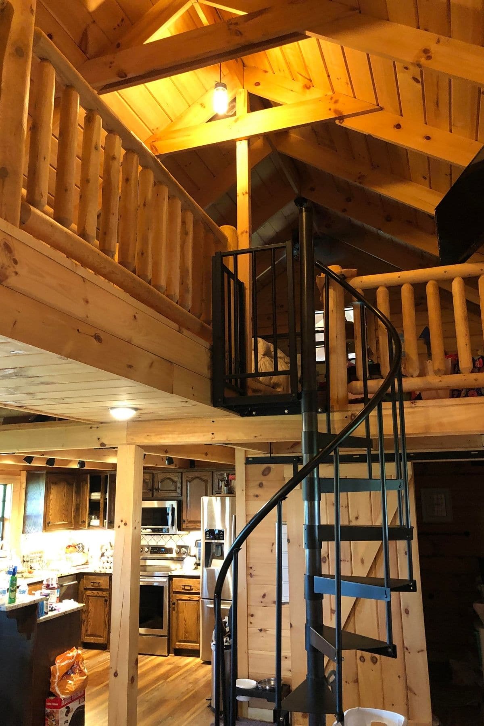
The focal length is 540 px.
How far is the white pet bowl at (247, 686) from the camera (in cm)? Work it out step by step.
Edges: (246, 678), (246, 701)
Real span: about 21.0 cm
Span in pixels = 701 - 678 = 23 px
Depth = focal length * real span / span in pixels = 540 * 21.0 / 23 = 493.0 cm
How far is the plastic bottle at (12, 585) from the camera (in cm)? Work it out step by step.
Edges: (13, 566), (11, 604)
Real span: about 31.4 cm
Span in pixels = sqrt((13 - 11)^2 + (604 - 566)^2) = 38 px
Depth = focal length * real span / span in pixels = 540 * 31.4 / 38 = 446.2 cm
